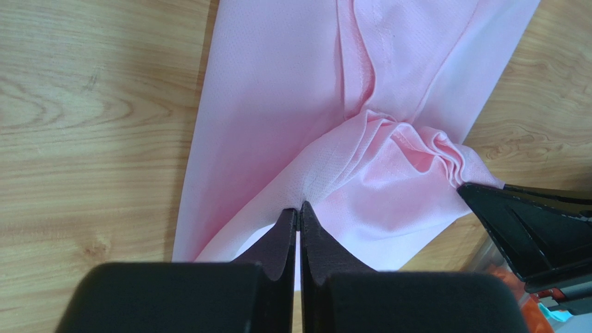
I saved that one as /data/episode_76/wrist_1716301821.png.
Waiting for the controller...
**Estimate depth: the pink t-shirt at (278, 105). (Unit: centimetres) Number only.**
18.4

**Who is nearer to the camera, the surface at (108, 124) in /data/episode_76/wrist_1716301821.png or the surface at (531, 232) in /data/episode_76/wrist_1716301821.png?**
surface at (108, 124) in /data/episode_76/wrist_1716301821.png

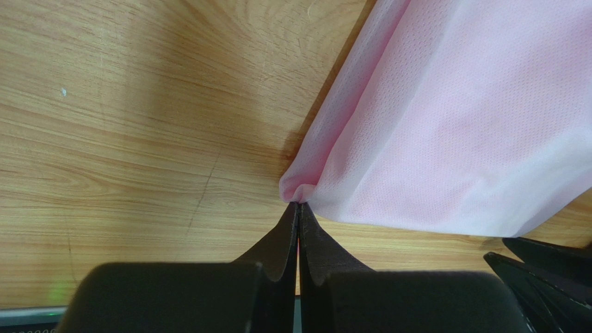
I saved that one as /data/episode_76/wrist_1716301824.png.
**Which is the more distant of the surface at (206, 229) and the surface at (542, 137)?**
surface at (542, 137)

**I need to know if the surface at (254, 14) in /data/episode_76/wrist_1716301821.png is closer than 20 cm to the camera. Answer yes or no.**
yes

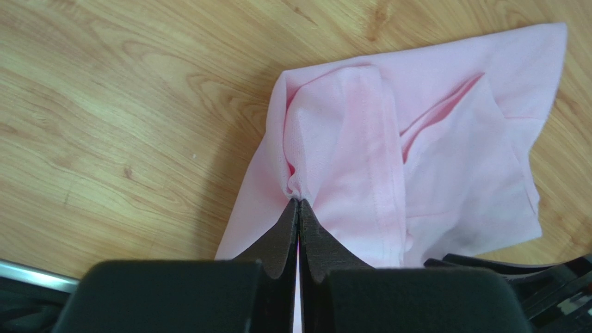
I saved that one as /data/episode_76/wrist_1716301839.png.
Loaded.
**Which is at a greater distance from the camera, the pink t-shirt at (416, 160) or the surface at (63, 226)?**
pink t-shirt at (416, 160)

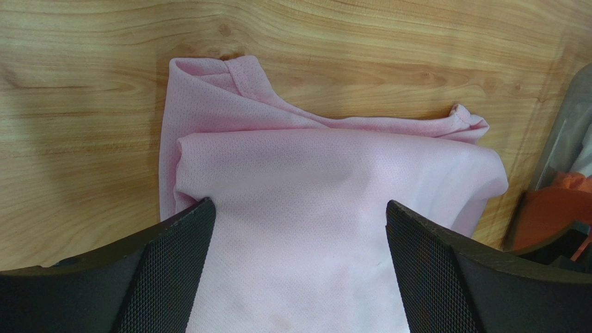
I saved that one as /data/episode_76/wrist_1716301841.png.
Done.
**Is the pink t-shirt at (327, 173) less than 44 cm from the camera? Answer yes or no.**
yes

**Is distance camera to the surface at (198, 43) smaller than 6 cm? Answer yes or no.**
no

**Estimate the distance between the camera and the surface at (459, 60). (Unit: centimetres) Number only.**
21.9

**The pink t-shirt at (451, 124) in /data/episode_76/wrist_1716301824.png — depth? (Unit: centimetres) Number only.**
15.9

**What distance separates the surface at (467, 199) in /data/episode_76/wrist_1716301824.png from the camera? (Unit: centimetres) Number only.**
20.5

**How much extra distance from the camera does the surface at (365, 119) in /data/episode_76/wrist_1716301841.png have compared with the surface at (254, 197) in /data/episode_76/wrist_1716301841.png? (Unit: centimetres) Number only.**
2.8

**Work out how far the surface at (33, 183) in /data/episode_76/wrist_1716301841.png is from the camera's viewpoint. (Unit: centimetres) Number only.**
11.4

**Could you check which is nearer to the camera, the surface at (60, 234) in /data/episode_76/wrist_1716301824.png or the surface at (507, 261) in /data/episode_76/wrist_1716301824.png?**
surface at (60, 234) in /data/episode_76/wrist_1716301824.png

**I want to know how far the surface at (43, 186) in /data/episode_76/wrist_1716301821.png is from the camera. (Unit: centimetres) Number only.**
15.3

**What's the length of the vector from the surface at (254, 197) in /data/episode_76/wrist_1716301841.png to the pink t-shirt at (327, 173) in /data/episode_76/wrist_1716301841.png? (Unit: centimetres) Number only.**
4.6

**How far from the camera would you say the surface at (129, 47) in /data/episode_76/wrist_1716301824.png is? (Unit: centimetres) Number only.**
9.6

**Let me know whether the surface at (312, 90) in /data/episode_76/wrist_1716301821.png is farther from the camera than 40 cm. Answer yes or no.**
no

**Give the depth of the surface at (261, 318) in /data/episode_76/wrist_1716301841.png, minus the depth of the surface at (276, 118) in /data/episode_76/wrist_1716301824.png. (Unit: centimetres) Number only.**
7.3

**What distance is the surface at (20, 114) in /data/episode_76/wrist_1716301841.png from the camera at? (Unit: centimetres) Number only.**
10.5

